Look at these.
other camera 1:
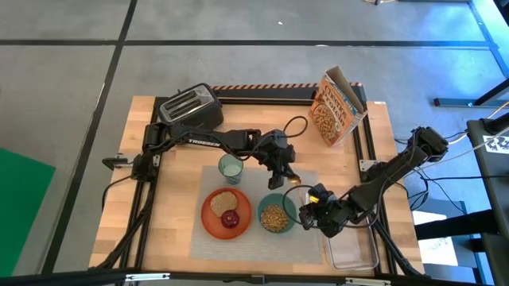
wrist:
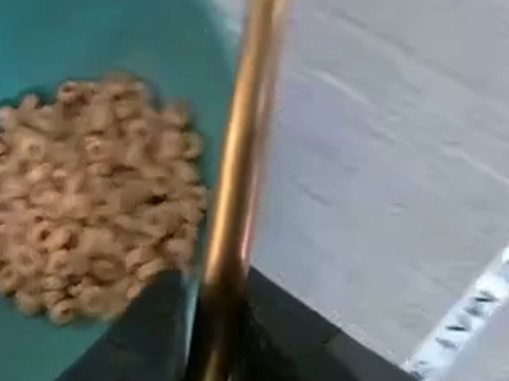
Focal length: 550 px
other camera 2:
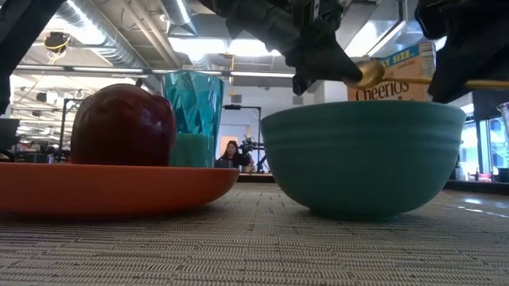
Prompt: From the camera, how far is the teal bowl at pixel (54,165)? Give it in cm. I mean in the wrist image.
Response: 20.7 centimeters

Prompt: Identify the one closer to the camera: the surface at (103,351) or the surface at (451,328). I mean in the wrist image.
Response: the surface at (103,351)

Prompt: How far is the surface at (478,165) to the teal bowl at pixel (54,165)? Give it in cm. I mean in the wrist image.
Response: 15.1 centimeters

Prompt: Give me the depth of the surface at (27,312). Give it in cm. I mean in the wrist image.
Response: 19.8 centimeters

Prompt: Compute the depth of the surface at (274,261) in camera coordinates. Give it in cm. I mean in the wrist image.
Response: 21.1 centimeters

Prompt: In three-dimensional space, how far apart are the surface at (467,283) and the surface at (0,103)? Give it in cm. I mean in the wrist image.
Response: 18.3 centimeters

